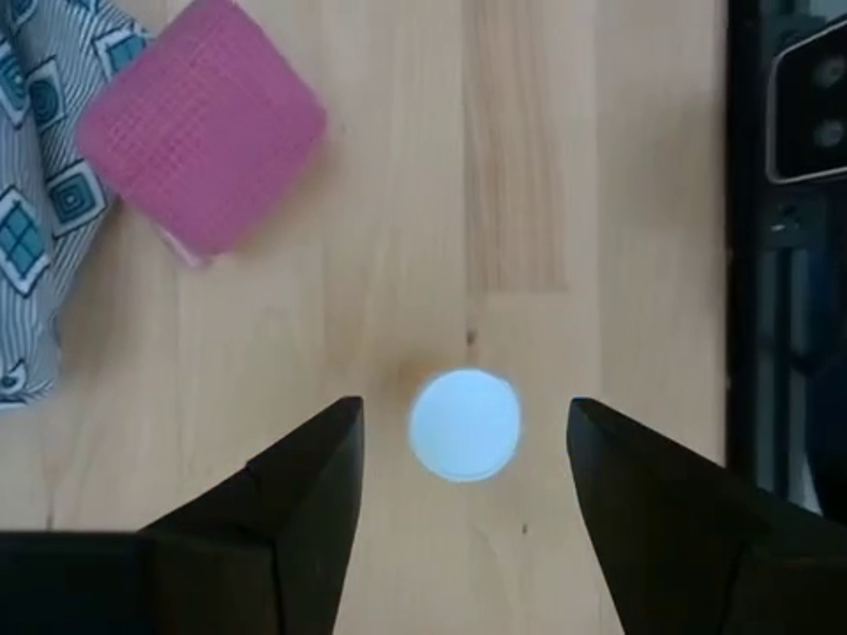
> Give your best guess for how wide the small white-capped bottle at (466, 424) is. In mm, please.
26
> How far apart are the small white-capped bottle at (466, 424) and the pink roll at (205, 124) in real space, point to point in mm?
96
